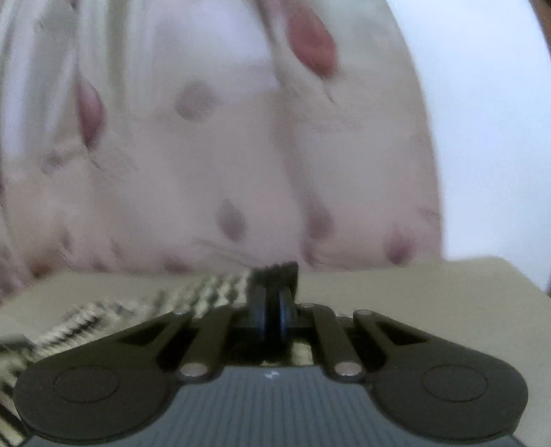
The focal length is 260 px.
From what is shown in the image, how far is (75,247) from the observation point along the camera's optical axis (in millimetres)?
584

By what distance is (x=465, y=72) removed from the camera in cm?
33.2

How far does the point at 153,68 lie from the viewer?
391 mm

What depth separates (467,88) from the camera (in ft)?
1.12

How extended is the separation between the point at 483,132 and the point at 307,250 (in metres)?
0.41

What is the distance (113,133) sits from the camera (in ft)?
1.33

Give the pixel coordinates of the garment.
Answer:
(190, 305)

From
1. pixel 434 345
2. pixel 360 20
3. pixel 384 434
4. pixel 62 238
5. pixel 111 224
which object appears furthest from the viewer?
pixel 62 238

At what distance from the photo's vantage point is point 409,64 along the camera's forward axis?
0.34m

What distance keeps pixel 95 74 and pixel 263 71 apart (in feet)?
1.09

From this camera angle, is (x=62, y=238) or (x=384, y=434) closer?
(x=384, y=434)

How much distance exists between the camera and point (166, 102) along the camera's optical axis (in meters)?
0.42

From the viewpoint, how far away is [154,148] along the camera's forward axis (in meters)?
0.44

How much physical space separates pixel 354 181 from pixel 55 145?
72.8 cm

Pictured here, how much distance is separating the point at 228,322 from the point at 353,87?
1.271ft

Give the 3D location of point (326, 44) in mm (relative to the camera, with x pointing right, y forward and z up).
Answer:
(79, 330, 277)

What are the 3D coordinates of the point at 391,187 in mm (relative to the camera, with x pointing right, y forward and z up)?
(191, 403, 61)

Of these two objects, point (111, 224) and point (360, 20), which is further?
point (111, 224)

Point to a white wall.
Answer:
(485, 118)
